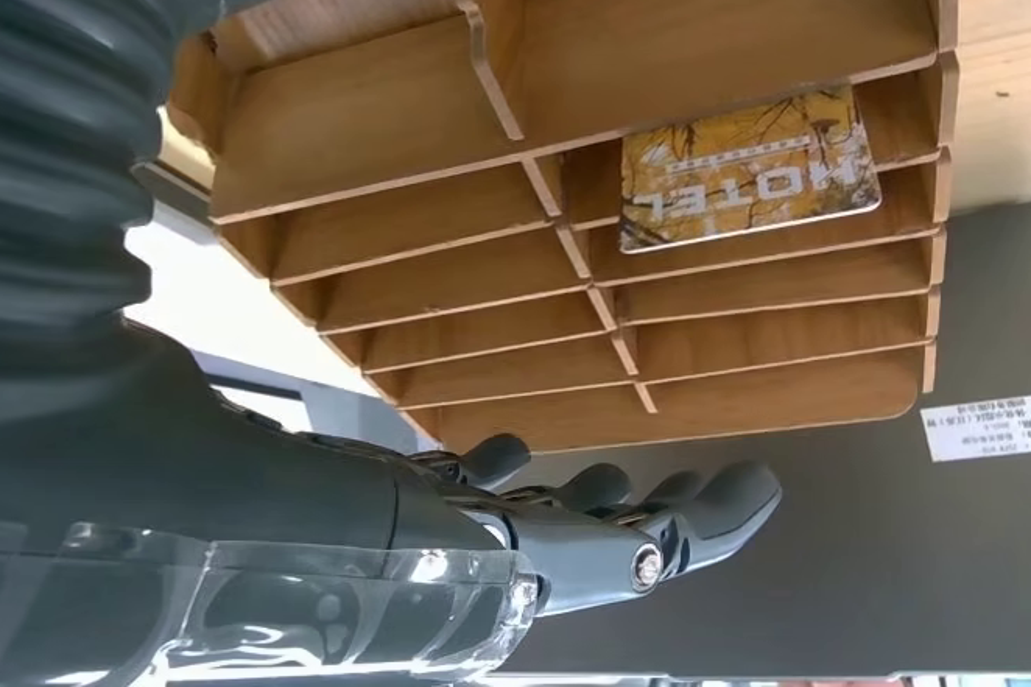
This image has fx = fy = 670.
| the yellow room key card estimated length | 2.0 in |
